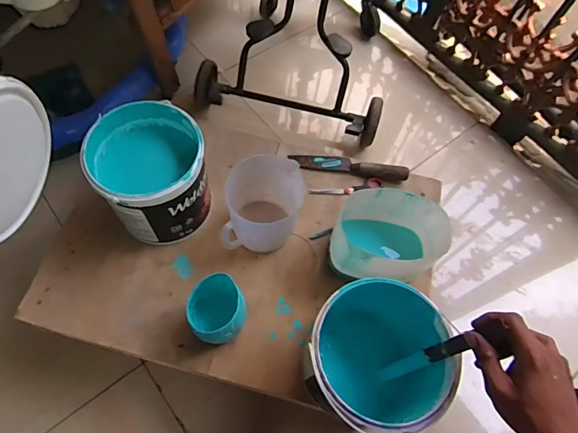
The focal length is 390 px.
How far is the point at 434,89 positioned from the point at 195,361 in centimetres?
117.0

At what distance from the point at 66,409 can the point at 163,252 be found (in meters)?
0.385

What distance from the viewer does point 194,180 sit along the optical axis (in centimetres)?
60.2

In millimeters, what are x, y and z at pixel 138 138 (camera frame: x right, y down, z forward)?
(-254, -131, 660)

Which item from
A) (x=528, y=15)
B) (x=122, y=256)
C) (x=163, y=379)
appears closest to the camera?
(x=122, y=256)

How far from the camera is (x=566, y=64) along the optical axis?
3.095 ft

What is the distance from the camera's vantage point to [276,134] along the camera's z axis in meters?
1.095

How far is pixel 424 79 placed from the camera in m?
1.354

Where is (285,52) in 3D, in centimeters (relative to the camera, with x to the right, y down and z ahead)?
(-1.2, -54.5, 132.6)

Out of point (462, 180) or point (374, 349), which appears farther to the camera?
point (462, 180)

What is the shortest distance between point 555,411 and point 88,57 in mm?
1198

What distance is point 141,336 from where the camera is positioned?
2.110 feet

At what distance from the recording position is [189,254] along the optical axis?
2.362 feet

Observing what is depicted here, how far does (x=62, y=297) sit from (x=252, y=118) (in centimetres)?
67.4

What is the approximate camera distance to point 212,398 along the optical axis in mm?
783

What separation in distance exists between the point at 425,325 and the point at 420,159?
1.076 m

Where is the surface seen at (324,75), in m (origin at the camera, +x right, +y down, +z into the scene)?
(0.163, -0.645, 1.829)

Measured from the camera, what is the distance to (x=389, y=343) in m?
0.630

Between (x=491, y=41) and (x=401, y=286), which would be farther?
(x=491, y=41)

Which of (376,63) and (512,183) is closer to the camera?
(512,183)

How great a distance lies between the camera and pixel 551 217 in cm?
124.7

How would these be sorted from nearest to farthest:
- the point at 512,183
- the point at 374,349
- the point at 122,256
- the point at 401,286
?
the point at 401,286
the point at 374,349
the point at 122,256
the point at 512,183

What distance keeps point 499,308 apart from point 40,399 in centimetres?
101.4
